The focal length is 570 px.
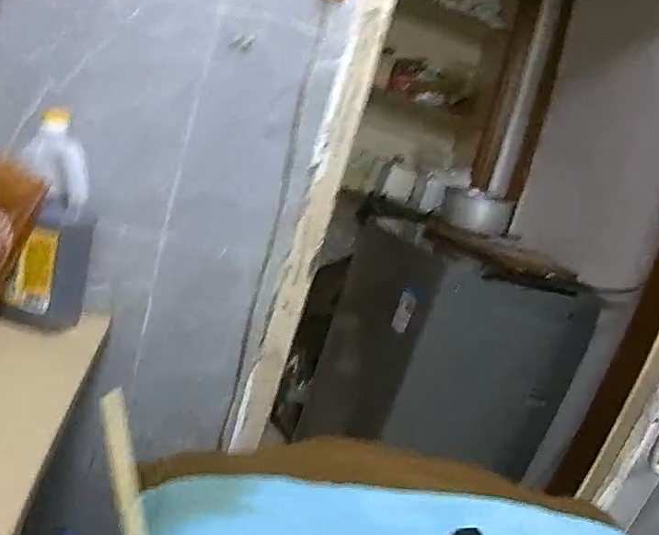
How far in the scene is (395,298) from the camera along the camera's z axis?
4.364 feet

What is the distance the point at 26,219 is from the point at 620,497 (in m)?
1.11

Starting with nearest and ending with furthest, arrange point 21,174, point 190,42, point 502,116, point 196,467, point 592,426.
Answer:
1. point 196,467
2. point 21,174
3. point 190,42
4. point 592,426
5. point 502,116

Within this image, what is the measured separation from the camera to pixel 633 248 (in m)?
1.28

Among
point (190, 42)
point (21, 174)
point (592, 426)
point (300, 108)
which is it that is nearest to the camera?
point (21, 174)

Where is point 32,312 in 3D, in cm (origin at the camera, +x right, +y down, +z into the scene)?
(-33.6, 4.1, 58.3)

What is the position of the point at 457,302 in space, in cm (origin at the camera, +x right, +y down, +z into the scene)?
(27.3, 6.8, 118.5)

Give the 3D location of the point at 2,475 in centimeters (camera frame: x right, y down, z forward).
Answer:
(-24.8, 15.0, 35.7)

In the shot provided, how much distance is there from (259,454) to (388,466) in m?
0.13

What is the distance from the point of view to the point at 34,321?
58.7cm

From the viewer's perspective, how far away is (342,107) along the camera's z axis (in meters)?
0.70

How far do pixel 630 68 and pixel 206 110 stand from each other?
132.0cm

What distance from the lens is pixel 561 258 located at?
1.57 meters

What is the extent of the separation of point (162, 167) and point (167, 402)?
325 mm

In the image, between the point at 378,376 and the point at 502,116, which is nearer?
the point at 378,376

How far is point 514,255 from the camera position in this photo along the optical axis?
4.400ft

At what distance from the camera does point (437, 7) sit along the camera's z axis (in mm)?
1907

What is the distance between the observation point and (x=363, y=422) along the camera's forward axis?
134.8 centimetres

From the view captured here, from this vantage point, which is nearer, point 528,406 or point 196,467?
point 196,467

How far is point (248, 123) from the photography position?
2.220 ft

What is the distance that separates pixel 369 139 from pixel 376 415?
1130mm

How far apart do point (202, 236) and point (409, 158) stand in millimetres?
1536
